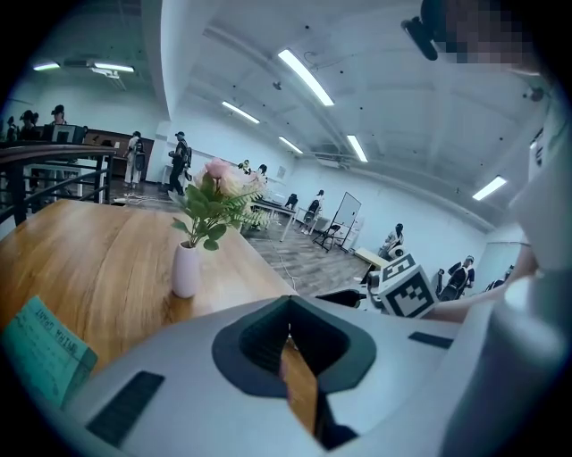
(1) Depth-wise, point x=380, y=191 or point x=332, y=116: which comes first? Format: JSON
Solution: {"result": "point x=332, y=116"}
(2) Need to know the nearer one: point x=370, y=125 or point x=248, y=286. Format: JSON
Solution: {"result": "point x=248, y=286"}
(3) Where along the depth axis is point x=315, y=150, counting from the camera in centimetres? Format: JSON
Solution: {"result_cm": 501}
